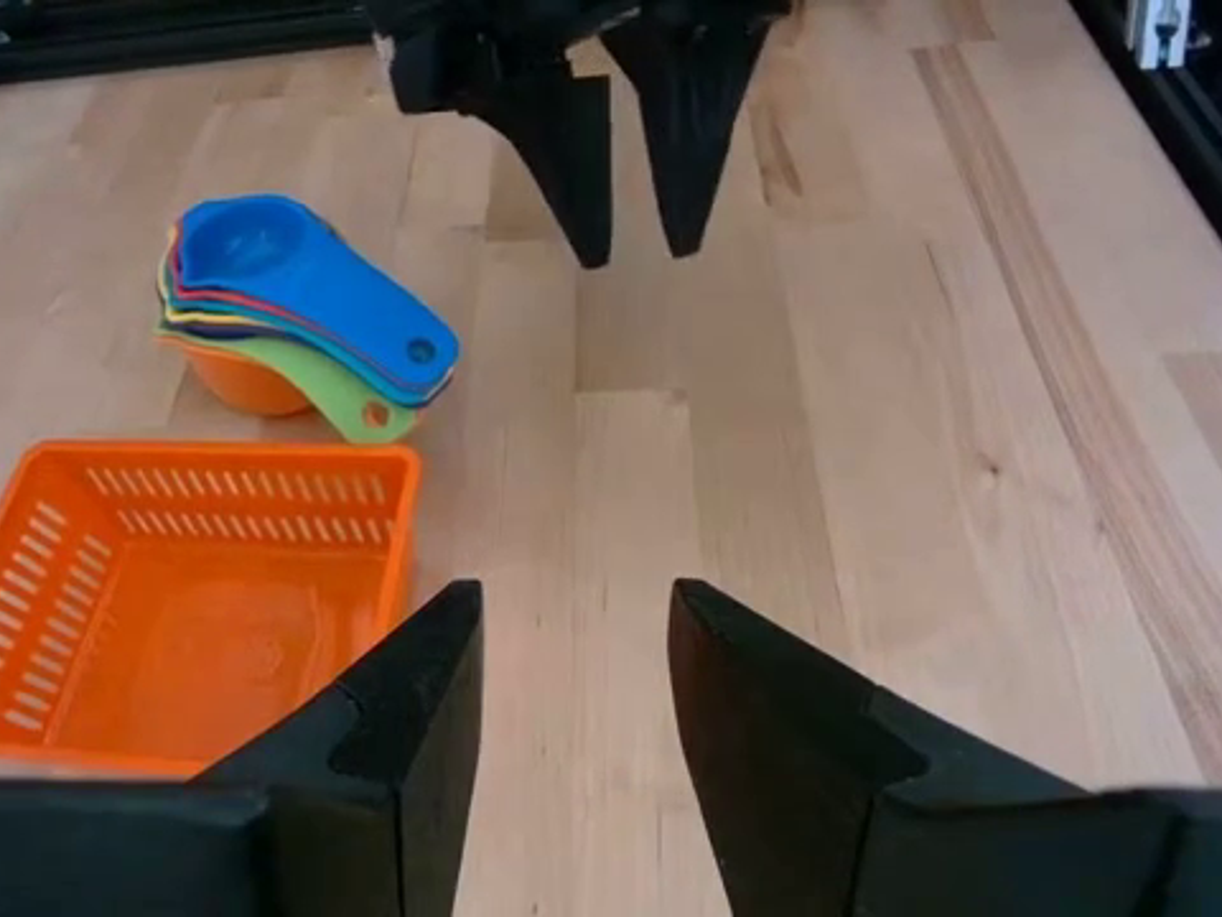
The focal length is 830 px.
**Which direction, left or right, would a camera pan that heads toward the measuring cups?**
left

**If the basket @ column 161, row 599 were pushed to the left in the image, would it end up nearer the photo's centre?**
no

**Someone sees this photo directly on a screen. Which half, right or left, should they look at to find the measuring cups?**
left

